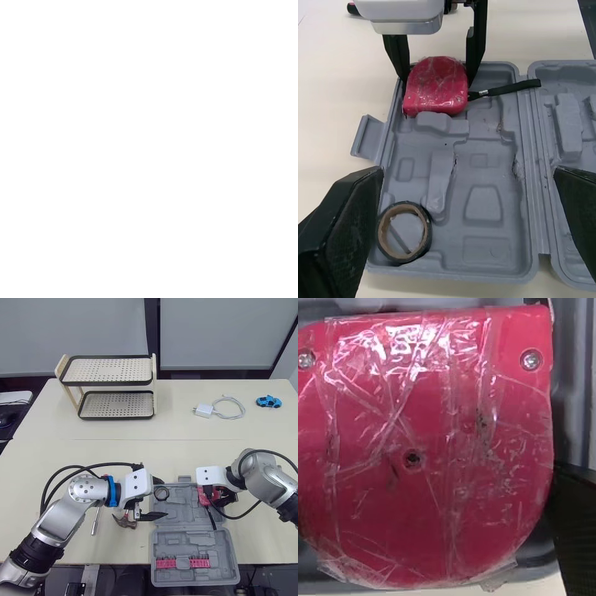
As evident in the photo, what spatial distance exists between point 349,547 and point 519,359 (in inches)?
2.00

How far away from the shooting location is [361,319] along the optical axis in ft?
0.27

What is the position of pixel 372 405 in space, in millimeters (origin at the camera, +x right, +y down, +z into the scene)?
(-15, -8, 83)

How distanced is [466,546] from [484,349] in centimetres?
4.0

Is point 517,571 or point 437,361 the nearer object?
point 437,361

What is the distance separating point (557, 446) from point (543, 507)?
0.60 inches

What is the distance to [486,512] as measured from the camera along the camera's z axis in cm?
8.9

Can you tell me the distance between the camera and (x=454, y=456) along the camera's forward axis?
0.09m

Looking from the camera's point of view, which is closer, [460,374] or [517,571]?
[460,374]

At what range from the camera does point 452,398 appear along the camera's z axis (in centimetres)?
8.5

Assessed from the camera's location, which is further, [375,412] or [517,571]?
[517,571]

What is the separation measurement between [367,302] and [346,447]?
3.0 cm

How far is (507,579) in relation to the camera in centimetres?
10.7

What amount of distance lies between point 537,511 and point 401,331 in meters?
0.05

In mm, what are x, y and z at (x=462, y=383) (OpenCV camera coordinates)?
(3, -12, 85)

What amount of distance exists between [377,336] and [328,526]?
3.9 centimetres

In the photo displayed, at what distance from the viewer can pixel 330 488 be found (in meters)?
0.08

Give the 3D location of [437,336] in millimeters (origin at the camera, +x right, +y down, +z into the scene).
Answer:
(-2, -22, 84)

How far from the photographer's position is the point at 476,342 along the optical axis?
0.279 feet

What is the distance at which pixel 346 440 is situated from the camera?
8.3 cm

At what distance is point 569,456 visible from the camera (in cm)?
10.1
